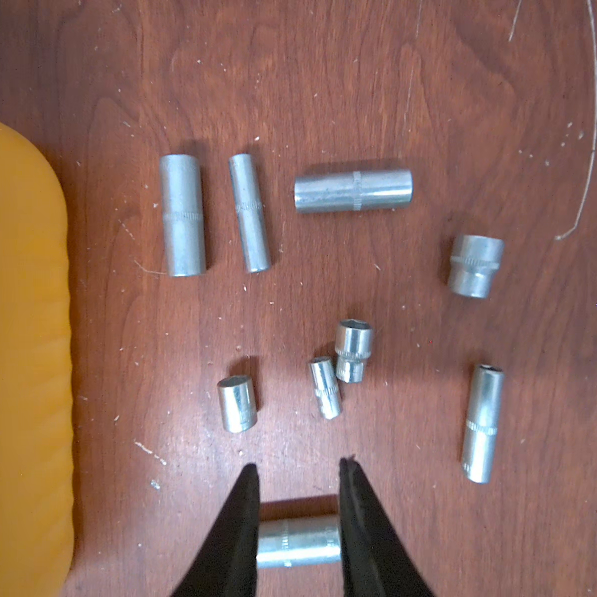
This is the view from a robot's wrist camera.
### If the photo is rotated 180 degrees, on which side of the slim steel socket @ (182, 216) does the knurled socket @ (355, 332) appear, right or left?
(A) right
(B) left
B

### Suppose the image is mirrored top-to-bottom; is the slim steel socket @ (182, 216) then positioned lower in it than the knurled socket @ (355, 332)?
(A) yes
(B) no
A

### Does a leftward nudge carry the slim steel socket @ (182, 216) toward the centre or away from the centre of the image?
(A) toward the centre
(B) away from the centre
B

